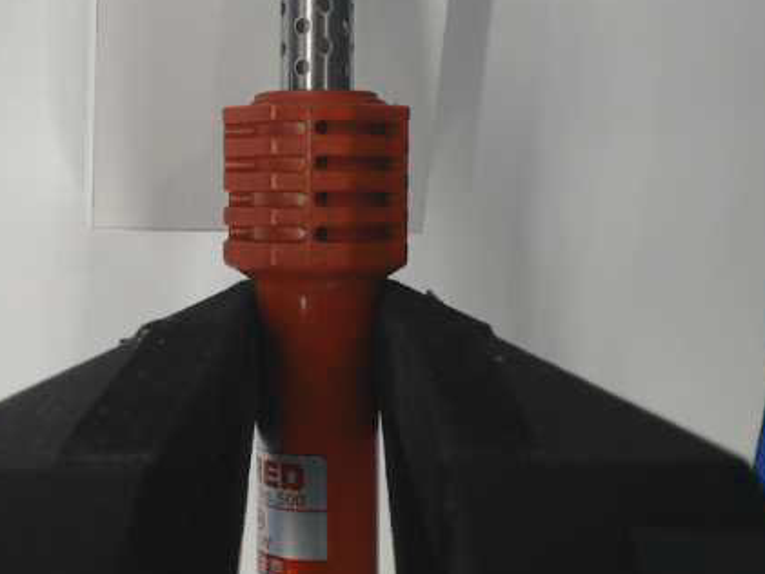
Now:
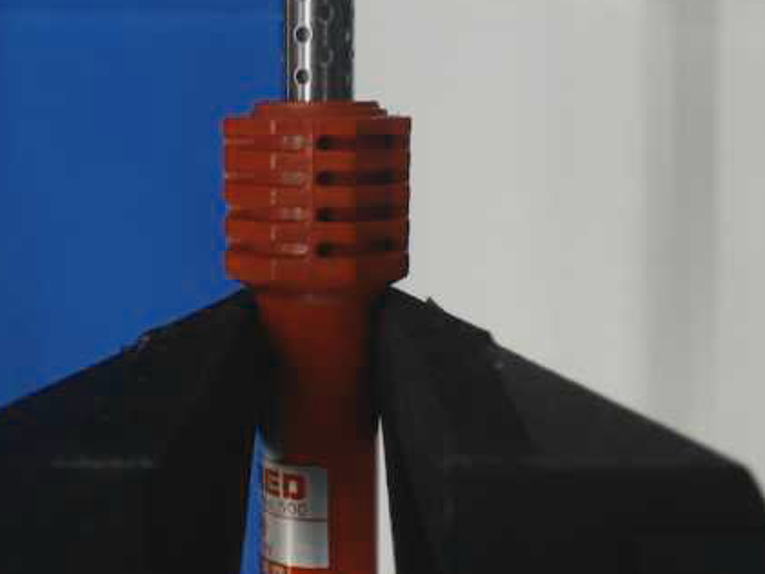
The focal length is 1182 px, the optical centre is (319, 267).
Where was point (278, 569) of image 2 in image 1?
moved
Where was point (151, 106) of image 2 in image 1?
out of view
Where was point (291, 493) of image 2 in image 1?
moved
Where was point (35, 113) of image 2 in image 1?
out of view
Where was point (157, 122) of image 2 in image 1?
out of view
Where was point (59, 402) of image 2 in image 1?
on the gripper
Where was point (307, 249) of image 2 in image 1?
moved
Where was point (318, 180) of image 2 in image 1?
moved
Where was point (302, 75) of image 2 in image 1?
moved
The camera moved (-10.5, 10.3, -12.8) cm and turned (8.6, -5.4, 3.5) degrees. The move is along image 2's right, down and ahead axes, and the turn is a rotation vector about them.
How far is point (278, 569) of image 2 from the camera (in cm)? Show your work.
Same point in image 1: it moved, so can't triangulate
Depth: about 15.5 cm
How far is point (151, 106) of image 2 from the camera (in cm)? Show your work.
Same point in image 1: out of view, so can't triangulate
Depth: about 32.7 cm
